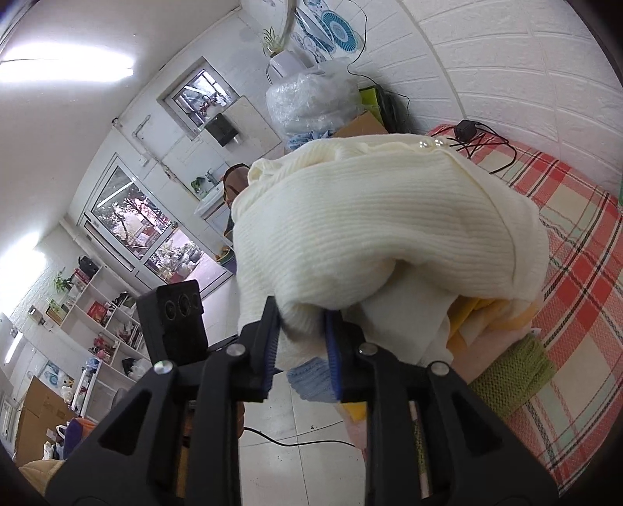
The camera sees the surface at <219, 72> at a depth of 1.5 metres.
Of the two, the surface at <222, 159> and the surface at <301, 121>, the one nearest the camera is the surface at <301, 121>.
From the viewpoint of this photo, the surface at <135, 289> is 2.3 metres away.
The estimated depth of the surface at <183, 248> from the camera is 2.4 metres.
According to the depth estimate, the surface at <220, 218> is 1.8 metres from the camera.
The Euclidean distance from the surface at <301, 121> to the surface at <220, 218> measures 1.2 metres.
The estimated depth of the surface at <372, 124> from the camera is 0.8 metres.
